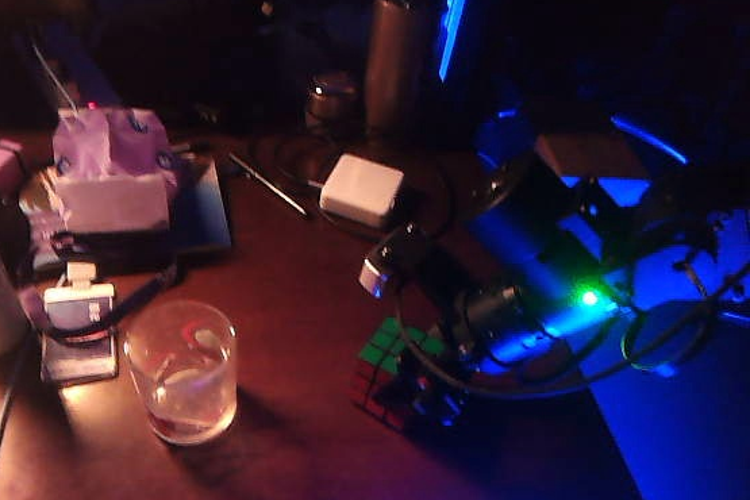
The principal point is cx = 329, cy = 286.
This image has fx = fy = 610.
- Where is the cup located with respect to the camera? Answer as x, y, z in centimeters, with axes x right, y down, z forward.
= (-10.8, 7.3, 44.4)
